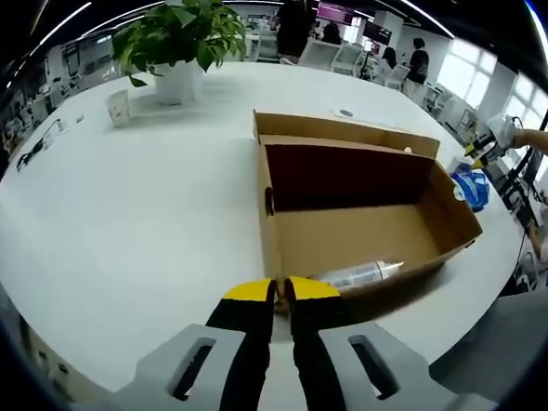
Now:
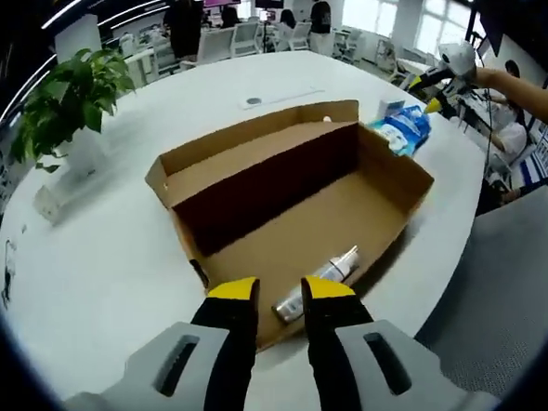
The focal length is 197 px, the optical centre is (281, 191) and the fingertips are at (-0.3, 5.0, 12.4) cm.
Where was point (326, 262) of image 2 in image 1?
[372, 261]
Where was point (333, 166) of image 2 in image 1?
[400, 191]
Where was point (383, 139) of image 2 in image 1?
[451, 181]
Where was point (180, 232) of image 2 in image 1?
[265, 165]
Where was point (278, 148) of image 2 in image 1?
[366, 147]
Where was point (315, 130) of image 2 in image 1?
[396, 151]
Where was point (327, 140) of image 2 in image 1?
[404, 163]
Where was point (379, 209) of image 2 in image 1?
[425, 245]
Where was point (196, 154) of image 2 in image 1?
[288, 127]
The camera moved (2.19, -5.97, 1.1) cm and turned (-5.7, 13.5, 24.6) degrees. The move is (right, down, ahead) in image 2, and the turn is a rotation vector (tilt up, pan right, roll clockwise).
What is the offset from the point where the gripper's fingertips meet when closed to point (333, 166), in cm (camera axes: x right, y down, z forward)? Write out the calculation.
Same point in image 1: (400, 191)
Lens distortion: too large to triangulate
Estimated depth ≈ 31.0 cm
Right of the camera ≈ 8.5 cm
Down from the camera ≈ -3.9 cm
From the fingertips = (right, down, depth) - fingertips = (8.5, -3.9, 31.0) - (-0.3, 5.0, 12.4) = (8.8, -8.9, 18.6) cm
Between the fingers? no
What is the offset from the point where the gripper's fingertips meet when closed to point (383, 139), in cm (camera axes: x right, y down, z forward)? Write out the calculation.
Same point in image 1: (451, 181)
Lens distortion: too large to triangulate
Estimated depth ≈ 25.5 cm
Right of the camera ≈ 14.9 cm
Down from the camera ≈ -7.6 cm
From the fingertips = (right, down, depth) - fingertips = (14.9, -7.6, 25.5) - (-0.3, 5.0, 12.4) = (15.2, -12.6, 13.1) cm
Between the fingers? no
